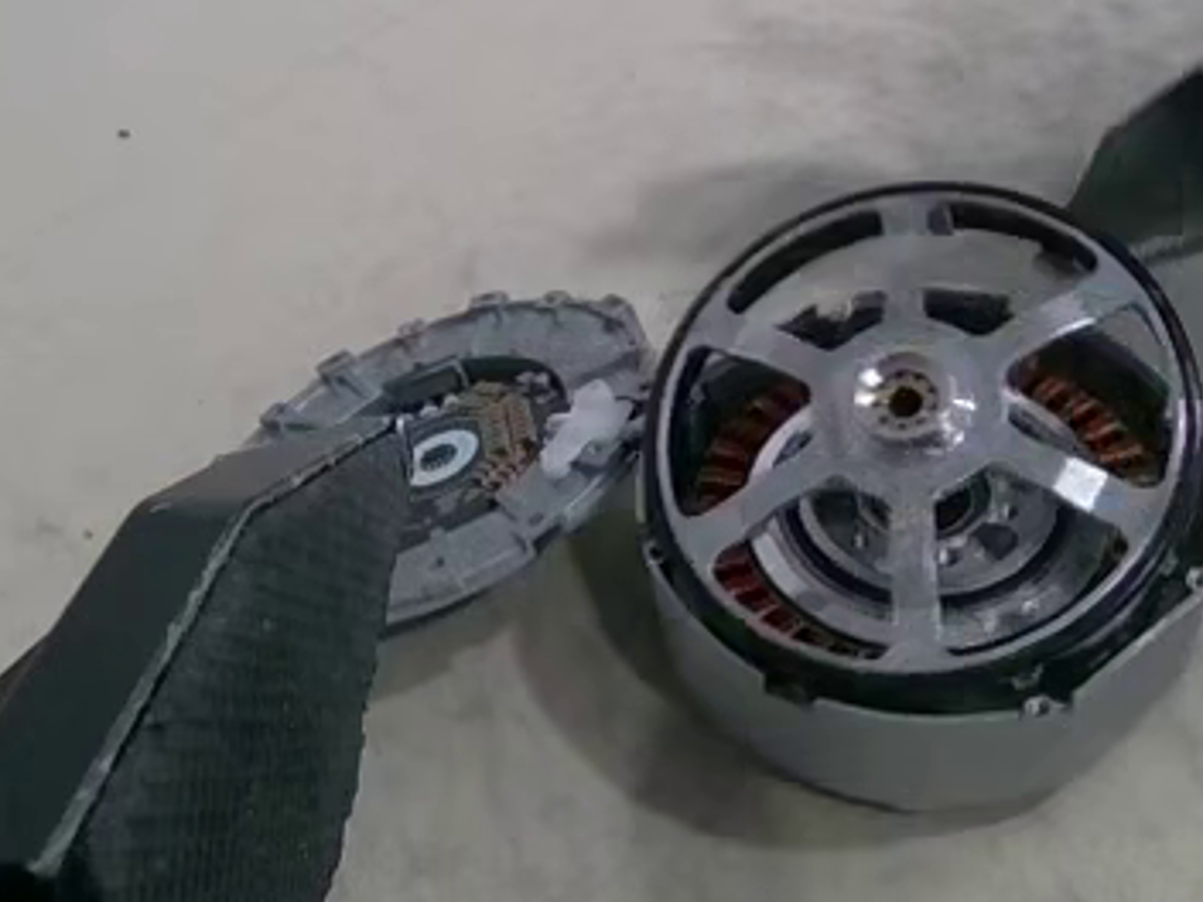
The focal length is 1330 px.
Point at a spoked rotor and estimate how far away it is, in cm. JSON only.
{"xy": [927, 408], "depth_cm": 18.3}
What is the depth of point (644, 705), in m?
0.185
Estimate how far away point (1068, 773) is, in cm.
17.0
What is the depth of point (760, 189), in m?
0.292
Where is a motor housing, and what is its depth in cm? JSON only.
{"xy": [927, 729], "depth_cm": 15.6}
